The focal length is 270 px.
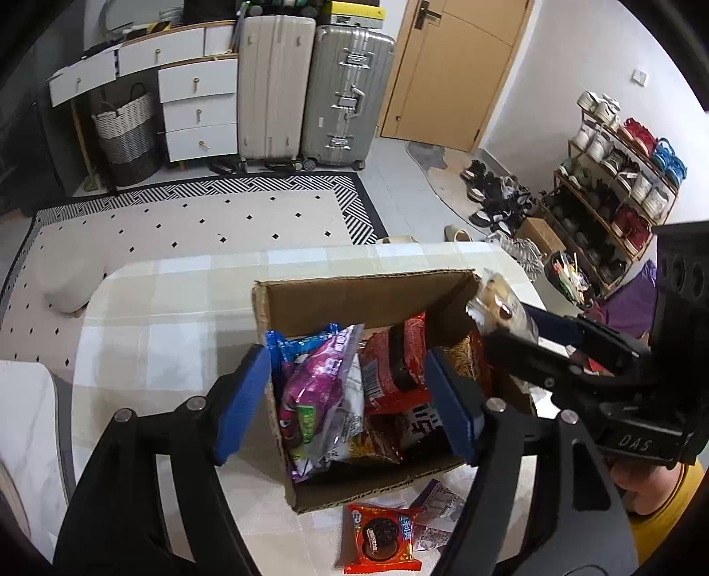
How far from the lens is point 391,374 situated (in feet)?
0.68

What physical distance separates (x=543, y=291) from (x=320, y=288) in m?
1.10

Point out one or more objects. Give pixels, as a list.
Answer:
- red cookie packet [383, 536]
- purple packet [437, 514]

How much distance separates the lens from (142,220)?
1055mm

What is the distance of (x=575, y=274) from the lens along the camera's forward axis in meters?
0.91

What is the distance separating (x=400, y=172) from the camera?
1687 mm

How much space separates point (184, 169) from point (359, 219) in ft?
3.68

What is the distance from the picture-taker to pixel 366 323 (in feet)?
1.00

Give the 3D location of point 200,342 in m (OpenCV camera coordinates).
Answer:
(-0.187, 0.080, 0.298)

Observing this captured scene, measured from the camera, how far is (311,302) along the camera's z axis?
253 millimetres

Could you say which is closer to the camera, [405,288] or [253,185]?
[405,288]

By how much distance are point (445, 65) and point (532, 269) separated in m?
1.80

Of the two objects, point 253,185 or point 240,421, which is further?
point 253,185

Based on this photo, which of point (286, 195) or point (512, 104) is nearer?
point (286, 195)

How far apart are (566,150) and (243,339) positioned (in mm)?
2490

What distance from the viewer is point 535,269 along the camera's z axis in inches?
48.55

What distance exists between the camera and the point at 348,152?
1435 millimetres

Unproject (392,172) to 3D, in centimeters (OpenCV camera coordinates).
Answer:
(28.3, -68.8, 165.6)
